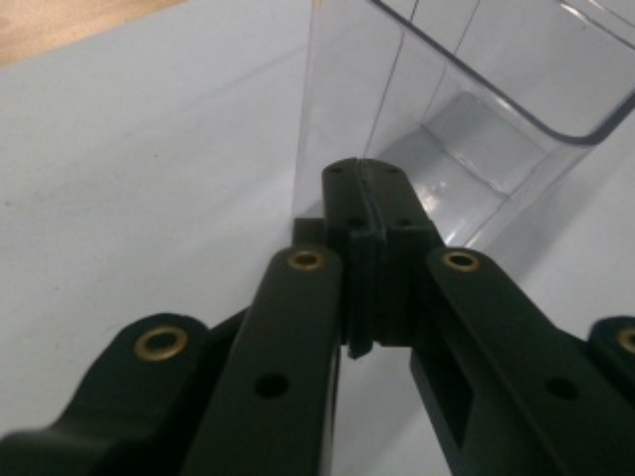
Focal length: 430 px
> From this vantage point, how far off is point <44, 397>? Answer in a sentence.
The range from the camera to point <44, 397> is 13.0 centimetres.
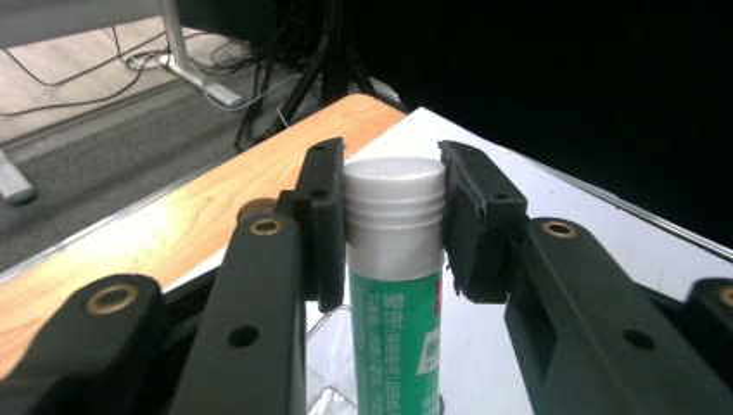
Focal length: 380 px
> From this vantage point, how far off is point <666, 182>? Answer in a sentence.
The range from the camera to point <666, 182> is 91.5 centimetres.
